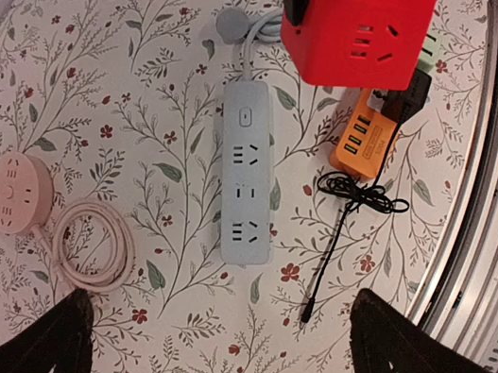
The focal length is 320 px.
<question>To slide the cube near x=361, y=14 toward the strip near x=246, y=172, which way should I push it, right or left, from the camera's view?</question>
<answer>Left</answer>
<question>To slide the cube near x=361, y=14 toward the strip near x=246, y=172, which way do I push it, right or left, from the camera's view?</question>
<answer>Left</answer>
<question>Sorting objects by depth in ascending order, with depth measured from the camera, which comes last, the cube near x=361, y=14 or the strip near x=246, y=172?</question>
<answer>The strip</answer>
